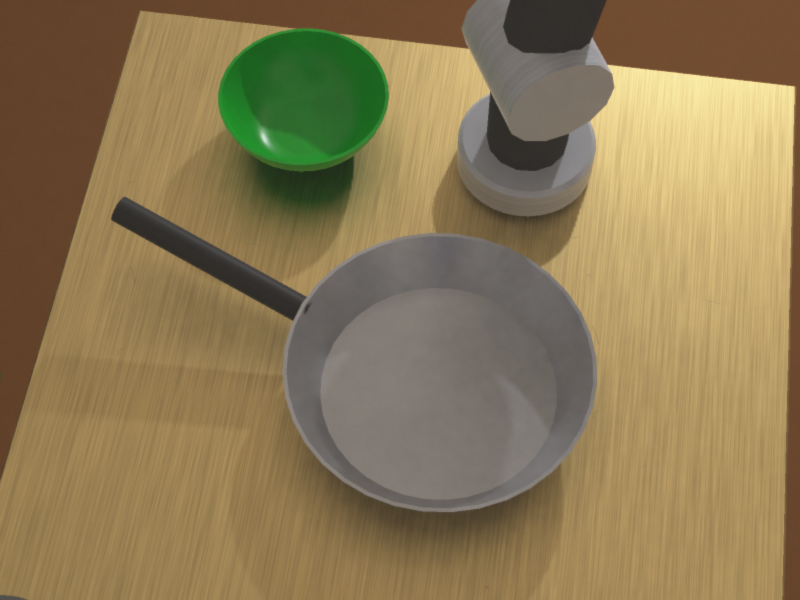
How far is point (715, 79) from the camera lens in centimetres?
138.7

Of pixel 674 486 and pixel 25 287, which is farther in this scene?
pixel 25 287

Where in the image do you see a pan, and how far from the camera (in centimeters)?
[421,363], 123.9 centimeters

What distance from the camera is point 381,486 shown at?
1.183 m

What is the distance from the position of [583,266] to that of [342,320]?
0.206 metres

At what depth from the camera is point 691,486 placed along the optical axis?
1191mm

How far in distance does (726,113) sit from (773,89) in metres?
0.052

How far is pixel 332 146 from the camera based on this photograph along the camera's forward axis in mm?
1344

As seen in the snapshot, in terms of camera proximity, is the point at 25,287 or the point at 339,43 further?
the point at 25,287

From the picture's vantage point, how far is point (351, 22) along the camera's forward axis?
2575mm

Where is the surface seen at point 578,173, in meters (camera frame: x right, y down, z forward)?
(0.148, -0.105, 1.294)

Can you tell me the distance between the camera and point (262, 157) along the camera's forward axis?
1283 millimetres

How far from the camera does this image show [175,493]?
1.187 metres

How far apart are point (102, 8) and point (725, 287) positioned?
158.6 cm

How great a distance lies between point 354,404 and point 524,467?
0.141 meters

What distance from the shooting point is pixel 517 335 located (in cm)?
125.2

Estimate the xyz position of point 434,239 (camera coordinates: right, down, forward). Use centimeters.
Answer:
(2.8, -4.8, 125.1)
